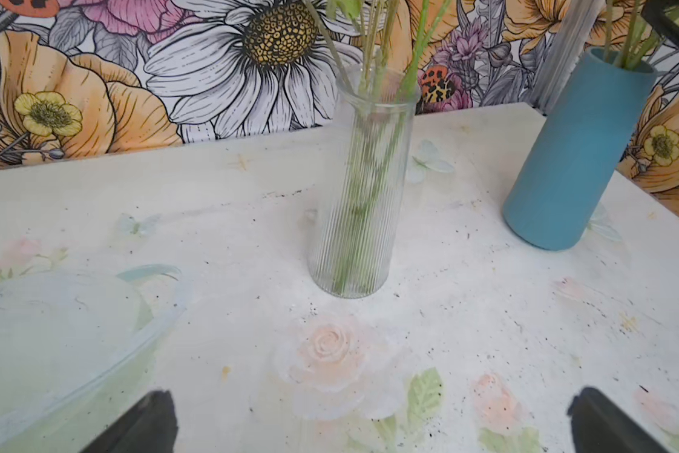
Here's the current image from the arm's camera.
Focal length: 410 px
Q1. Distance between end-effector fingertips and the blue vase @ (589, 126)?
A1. About 16.6 inches.

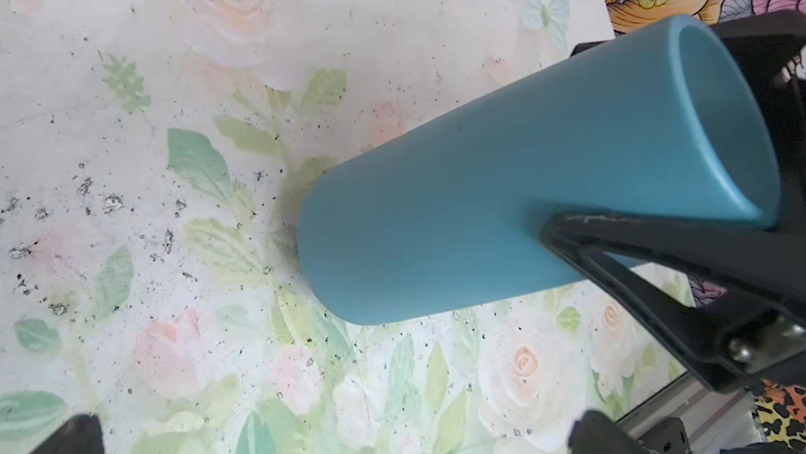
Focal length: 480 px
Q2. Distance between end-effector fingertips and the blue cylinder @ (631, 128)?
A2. About 4.8 inches.

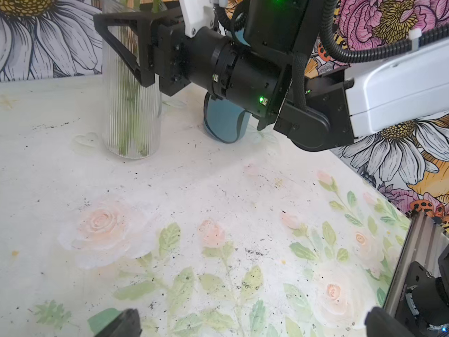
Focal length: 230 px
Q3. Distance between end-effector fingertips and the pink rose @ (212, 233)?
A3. About 11.4 inches.

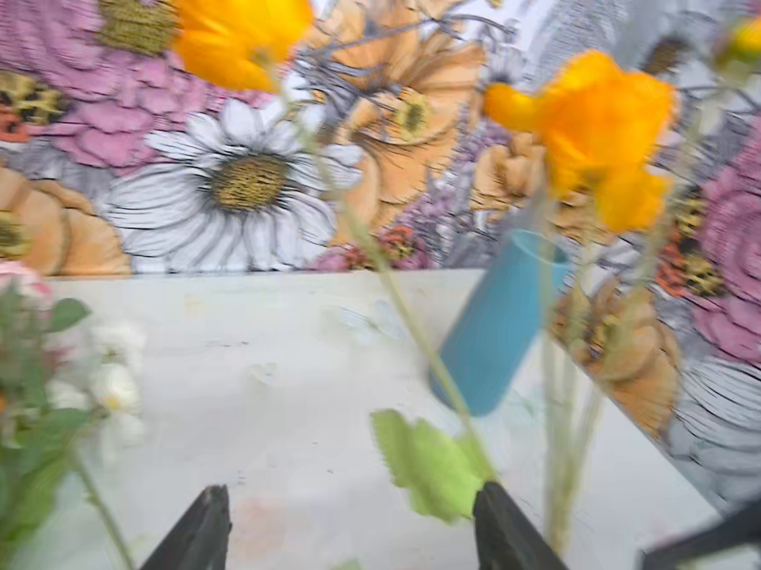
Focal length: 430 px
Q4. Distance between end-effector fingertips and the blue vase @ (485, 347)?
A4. About 17.2 inches.

